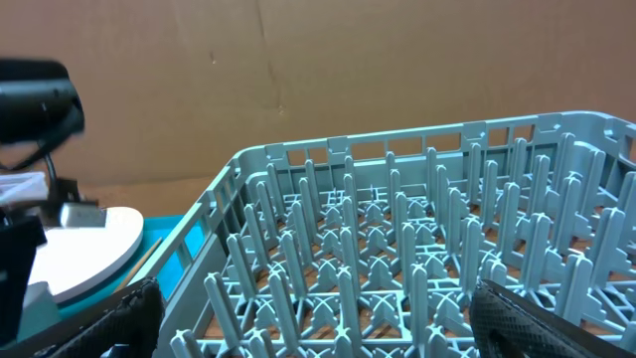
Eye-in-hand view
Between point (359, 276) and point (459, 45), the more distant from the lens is point (459, 45).
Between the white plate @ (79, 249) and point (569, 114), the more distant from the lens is the white plate @ (79, 249).
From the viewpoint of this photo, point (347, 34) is 53 cm away.
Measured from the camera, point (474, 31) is 50 cm away.
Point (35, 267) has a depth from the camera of 46 cm.
